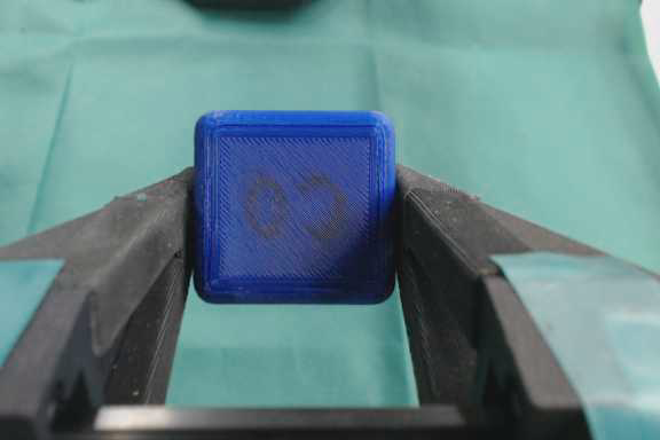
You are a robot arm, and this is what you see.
### i wonder if the blue block at (295, 187) is wider than 0.09 meters
No

### The blue block at (295, 187) is how far from the camera? (in m)
0.151

